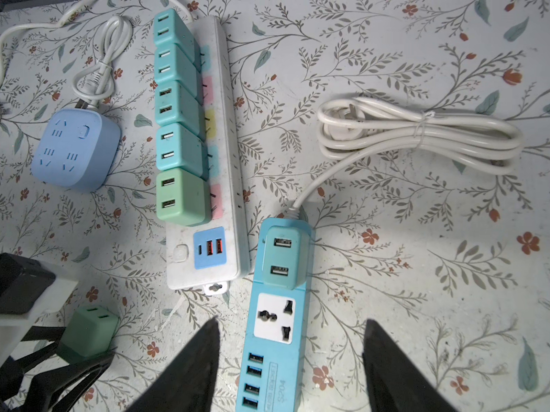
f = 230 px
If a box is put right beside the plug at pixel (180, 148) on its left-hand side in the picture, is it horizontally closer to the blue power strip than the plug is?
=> no
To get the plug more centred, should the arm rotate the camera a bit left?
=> yes
